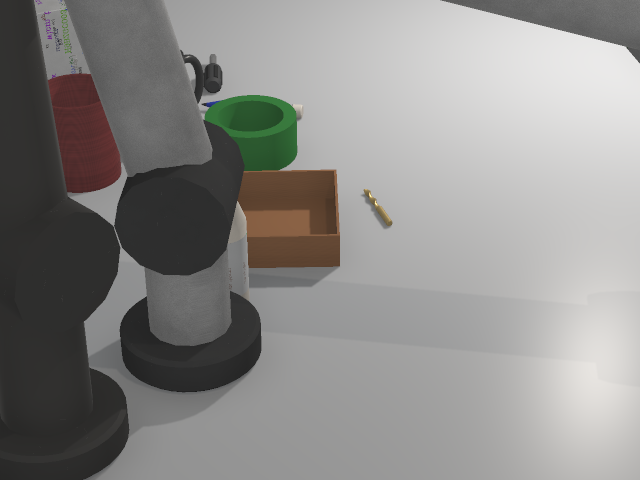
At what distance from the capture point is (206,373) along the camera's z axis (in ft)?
4.509

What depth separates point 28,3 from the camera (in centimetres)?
109.5

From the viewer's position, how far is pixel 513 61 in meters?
1.965

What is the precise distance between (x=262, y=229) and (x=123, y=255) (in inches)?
5.90

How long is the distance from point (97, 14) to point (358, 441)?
0.427 m

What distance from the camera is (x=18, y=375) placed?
4.095 ft

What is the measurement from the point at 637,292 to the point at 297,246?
1.126 feet

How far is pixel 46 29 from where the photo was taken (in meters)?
1.707

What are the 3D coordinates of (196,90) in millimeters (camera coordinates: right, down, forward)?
(-146, -177, 1804)

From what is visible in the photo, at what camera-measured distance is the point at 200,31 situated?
6.737ft

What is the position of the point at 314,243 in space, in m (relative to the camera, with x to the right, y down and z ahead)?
(-0.006, 0.004, 1.546)

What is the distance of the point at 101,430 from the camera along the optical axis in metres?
1.288

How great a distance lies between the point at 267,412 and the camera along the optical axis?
1.362 meters

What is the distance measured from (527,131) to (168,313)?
1.993 ft

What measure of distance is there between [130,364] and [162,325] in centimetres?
5.0

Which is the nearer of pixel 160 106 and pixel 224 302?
pixel 160 106

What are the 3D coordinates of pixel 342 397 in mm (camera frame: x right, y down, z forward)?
(20, 142, 1379)

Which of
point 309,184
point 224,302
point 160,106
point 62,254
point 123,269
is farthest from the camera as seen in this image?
point 309,184

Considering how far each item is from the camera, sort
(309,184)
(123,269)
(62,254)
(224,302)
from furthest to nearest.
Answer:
(309,184)
(123,269)
(224,302)
(62,254)

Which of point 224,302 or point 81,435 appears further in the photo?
point 224,302

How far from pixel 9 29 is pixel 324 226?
1.963ft

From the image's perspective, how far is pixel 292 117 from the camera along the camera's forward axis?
1.737 metres
